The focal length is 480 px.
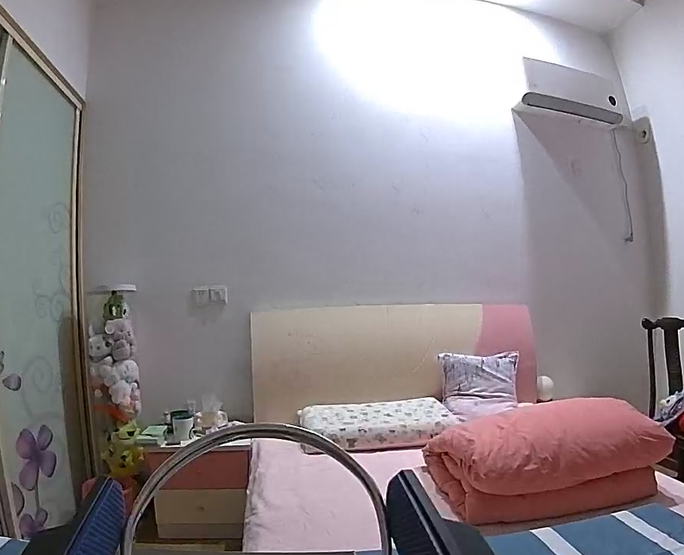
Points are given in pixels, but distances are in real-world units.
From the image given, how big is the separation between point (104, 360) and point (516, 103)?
8.724 ft

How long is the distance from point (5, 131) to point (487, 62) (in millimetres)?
2578

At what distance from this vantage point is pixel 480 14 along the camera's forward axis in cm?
269.1

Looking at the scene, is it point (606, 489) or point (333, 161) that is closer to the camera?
point (606, 489)

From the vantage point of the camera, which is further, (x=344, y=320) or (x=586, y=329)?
(x=586, y=329)

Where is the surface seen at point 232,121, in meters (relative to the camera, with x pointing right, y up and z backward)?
(-0.540, 0.832, -2.379)

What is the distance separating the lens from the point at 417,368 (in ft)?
7.507

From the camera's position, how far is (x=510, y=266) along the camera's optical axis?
249.7cm

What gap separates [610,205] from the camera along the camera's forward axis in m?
2.669

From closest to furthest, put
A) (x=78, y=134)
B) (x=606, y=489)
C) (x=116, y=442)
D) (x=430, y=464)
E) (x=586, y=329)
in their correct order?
(x=606, y=489)
(x=430, y=464)
(x=116, y=442)
(x=78, y=134)
(x=586, y=329)

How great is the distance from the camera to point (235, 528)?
5.960ft

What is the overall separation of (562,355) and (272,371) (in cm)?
160.9

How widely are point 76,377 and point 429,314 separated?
178.2 centimetres

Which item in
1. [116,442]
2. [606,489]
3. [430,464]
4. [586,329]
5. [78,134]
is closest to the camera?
[606,489]

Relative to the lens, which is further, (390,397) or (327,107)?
(327,107)

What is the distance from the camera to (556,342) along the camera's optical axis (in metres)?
2.489

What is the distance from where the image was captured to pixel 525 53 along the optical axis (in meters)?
2.704

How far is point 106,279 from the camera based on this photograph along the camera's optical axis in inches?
86.47

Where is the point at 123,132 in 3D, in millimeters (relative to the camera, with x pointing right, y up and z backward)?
(-1121, 819, -2295)

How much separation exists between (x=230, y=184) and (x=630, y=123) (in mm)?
2711

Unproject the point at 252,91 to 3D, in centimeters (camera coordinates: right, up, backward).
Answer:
(-43.8, 101.3, -241.4)

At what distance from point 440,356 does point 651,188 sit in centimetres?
195.9

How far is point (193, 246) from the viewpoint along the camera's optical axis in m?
2.279
